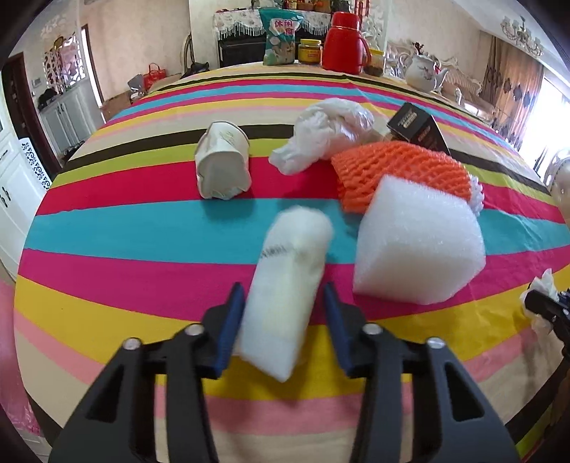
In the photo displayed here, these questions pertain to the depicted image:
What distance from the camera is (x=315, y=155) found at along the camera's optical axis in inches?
6.78

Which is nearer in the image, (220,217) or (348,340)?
(348,340)

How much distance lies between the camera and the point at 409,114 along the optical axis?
16.9 centimetres

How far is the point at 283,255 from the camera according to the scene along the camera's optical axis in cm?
11.4

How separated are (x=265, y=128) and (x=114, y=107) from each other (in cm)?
394.4

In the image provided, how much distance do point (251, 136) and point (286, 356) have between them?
0.246 metres

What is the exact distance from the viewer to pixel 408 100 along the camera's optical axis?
428 mm

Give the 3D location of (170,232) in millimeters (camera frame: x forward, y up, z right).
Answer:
(162, 2, -92)

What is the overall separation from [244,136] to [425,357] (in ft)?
0.742

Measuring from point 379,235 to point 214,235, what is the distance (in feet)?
0.380

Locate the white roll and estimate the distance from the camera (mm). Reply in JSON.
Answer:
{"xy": [285, 285], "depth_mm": 105}

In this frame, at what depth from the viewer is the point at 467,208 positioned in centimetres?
9.8

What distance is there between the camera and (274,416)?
0.087 m

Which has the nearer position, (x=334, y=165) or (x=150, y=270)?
(x=150, y=270)

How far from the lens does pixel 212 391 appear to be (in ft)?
0.310

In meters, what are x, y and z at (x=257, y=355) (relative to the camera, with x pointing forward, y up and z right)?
(0.090, -0.056, -0.012)

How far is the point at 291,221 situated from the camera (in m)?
0.126

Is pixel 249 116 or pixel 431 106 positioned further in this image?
pixel 431 106
